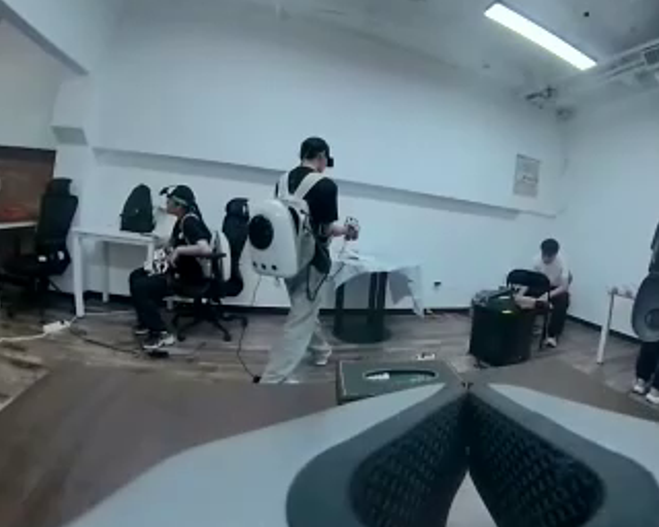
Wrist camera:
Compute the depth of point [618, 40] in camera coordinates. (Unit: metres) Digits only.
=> 1.88
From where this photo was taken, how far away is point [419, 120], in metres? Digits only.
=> 3.48
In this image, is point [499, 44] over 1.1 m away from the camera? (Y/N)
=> Y.
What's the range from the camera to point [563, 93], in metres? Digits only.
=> 2.96
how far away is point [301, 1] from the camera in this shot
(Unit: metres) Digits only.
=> 2.90
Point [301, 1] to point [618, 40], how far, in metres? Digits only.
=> 3.65
